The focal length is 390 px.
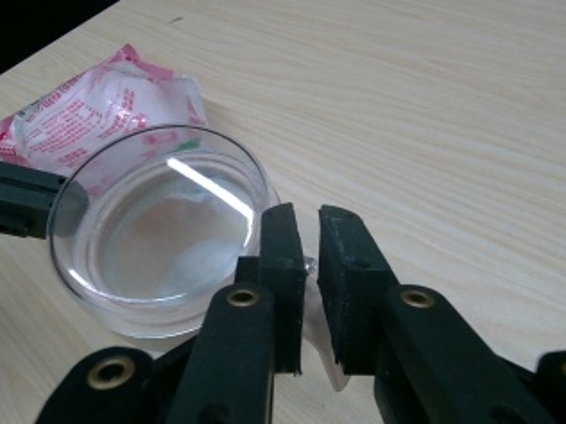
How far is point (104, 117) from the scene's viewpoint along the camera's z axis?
274 millimetres

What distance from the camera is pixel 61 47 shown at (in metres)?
0.427

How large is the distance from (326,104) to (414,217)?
122 millimetres

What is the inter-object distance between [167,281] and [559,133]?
0.270m

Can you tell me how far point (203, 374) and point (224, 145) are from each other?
11.7 cm

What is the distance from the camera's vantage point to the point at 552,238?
221mm

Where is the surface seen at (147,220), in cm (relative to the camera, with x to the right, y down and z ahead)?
(-5.5, 0.4, 15.7)

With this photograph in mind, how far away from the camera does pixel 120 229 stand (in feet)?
0.502

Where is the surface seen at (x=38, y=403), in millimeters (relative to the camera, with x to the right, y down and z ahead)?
(-131, 103, 204)

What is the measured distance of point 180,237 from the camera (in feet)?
0.500

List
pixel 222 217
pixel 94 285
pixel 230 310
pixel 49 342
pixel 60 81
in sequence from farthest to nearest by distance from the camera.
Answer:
pixel 60 81 → pixel 49 342 → pixel 222 217 → pixel 94 285 → pixel 230 310

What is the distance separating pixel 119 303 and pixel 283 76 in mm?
272

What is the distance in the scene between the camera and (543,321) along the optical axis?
19.6cm

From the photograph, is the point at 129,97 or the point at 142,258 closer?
the point at 142,258

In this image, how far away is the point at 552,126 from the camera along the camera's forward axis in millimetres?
267

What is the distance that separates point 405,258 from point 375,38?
22.5cm

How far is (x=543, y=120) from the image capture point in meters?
0.271

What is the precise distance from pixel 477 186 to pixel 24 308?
294mm

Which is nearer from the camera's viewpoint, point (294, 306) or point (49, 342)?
point (294, 306)

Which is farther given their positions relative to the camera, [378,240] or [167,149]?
[378,240]

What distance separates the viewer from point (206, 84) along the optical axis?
1.137ft

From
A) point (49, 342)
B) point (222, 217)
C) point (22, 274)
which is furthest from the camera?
point (22, 274)

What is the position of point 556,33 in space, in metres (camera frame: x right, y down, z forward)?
(0.225, -0.148, 0.324)
